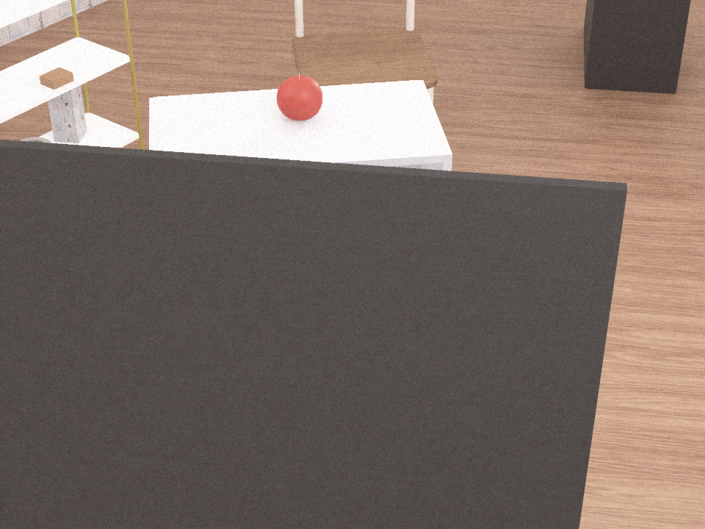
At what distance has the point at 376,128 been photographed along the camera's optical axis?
2.19 m

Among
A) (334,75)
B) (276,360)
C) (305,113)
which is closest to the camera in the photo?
(276,360)

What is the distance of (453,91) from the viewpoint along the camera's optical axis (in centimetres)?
486.2

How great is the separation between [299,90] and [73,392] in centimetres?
64.9

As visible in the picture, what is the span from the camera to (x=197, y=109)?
2250mm

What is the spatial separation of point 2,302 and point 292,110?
0.59 metres

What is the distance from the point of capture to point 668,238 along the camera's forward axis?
13.131 ft

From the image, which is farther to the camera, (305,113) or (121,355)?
(305,113)

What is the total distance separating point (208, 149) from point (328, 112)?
9.63 inches

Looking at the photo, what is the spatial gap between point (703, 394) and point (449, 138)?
1.55 m

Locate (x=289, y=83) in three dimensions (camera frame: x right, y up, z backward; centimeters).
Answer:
(-11.0, 31.8, -217.3)

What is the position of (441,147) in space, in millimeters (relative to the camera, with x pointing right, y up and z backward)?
(154, 202, -2131)

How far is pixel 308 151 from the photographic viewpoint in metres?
2.12

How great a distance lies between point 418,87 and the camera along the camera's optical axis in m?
2.32

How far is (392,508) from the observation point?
2.13 meters

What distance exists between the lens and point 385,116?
222.5 centimetres

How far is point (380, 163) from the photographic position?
82.81 inches

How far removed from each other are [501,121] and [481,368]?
2.84m

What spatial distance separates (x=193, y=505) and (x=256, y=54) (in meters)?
3.23

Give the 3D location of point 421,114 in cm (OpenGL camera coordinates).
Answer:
(12.5, 27.1, -223.1)

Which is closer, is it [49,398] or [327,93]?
[49,398]

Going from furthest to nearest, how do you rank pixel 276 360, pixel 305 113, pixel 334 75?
1. pixel 334 75
2. pixel 305 113
3. pixel 276 360
